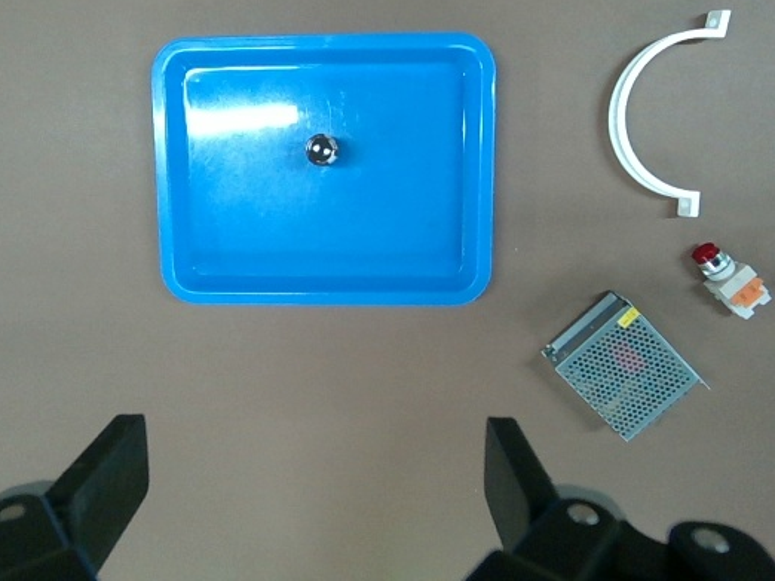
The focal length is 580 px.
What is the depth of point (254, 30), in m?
0.579
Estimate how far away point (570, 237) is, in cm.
59.4
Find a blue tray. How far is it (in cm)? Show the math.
Position in the image: (266, 223)
Opposite edges: (156, 168), (492, 168)
Size in pixels = 492 − 156 = 336 px
Real size ≈ 33.4 cm
Distance = focal length × real size / size in pixels = 580 × 33.4 / 336 = 57.7 cm
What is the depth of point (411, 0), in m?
0.569
